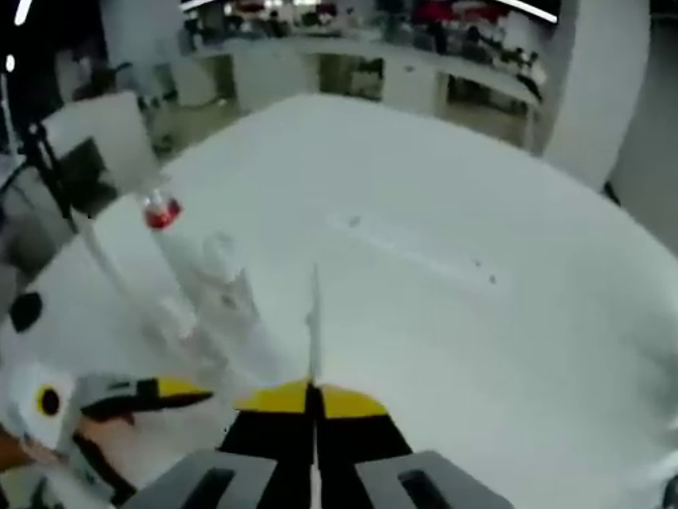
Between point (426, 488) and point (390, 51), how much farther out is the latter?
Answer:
around 1659 millimetres
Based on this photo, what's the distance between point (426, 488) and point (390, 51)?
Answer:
around 2322 millimetres
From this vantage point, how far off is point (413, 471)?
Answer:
around 51 millimetres
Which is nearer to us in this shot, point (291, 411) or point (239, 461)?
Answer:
point (239, 461)
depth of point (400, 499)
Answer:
around 42 millimetres
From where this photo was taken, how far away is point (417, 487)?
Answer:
around 49 millimetres
